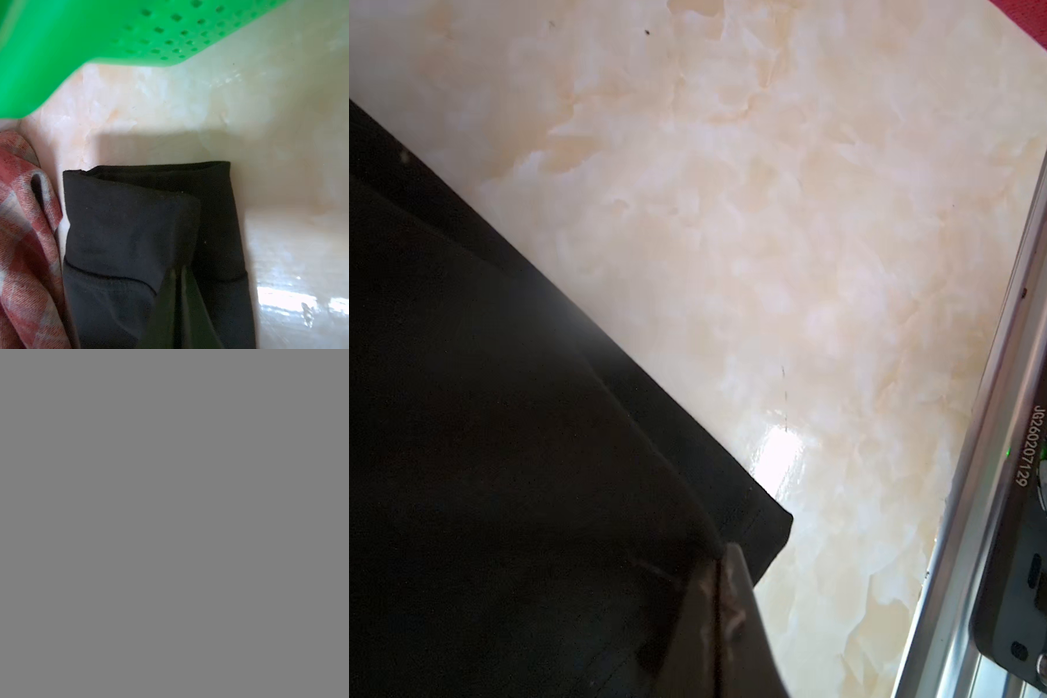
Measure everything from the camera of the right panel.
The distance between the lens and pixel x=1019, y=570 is nineteen centimetres.
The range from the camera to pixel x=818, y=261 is nineteen centimetres.
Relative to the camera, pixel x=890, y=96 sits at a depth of twenty-two centimetres.
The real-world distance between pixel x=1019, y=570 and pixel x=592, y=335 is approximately twenty-three centimetres.
